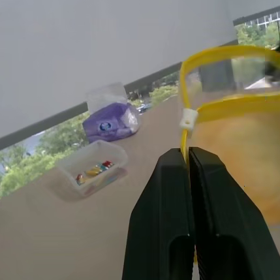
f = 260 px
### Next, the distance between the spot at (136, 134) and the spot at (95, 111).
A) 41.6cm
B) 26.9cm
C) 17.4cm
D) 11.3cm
D

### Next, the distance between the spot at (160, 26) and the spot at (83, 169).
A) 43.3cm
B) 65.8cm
B

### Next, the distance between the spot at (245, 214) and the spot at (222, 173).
1.5cm

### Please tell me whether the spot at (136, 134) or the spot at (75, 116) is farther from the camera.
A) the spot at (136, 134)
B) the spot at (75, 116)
B

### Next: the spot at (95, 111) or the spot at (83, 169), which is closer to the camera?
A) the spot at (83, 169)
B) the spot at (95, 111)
A

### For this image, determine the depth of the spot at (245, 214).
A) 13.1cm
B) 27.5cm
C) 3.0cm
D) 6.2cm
D

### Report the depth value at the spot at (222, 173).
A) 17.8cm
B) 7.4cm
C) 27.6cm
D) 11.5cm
B

